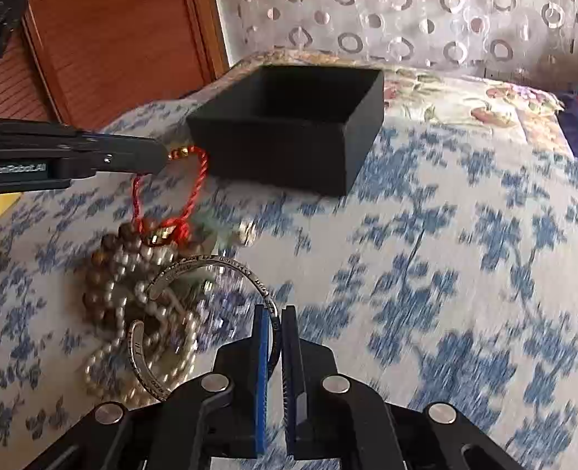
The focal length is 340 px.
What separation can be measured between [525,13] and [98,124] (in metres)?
2.13

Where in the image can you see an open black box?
[293, 120]

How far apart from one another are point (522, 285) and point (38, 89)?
1.07m

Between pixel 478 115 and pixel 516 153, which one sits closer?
pixel 516 153

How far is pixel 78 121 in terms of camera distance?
2.724 ft

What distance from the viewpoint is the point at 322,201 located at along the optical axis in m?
0.24

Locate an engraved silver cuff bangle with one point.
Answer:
[194,267]

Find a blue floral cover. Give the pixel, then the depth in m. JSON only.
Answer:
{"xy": [470, 280], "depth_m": 0.173}

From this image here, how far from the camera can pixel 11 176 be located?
0.313 ft

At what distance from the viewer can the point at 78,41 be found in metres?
0.74

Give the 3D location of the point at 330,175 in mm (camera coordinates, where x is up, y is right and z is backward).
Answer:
(40, 28, -224)

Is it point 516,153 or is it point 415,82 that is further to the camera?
point 415,82

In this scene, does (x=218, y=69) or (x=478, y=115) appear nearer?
(x=478, y=115)

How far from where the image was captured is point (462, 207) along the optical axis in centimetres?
21.4

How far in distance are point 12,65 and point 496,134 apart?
133.7 cm

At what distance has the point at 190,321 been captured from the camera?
16.1cm

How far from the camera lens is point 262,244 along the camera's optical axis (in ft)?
0.70

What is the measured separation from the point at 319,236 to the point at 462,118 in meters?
0.91

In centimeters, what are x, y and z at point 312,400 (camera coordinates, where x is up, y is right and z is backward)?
(-4.1, 0.6, -7.7)

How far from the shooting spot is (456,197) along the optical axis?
0.22 meters
